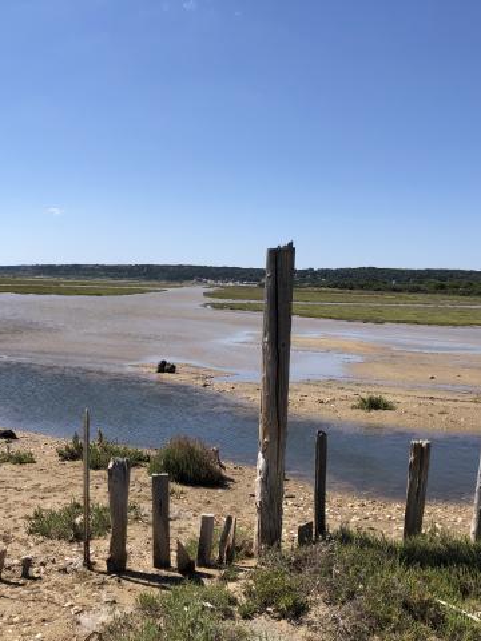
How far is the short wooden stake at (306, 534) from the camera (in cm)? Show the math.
Endpoints: (305, 522), (305, 545)
Actual size ≈ 27.6 cm
Apparent size = 545 − 522 = 23 px
Focal length ≈ 660 px
Distance = focal length × actual size / apparent size = 660 × 27.6 / 23 = 792.0 cm
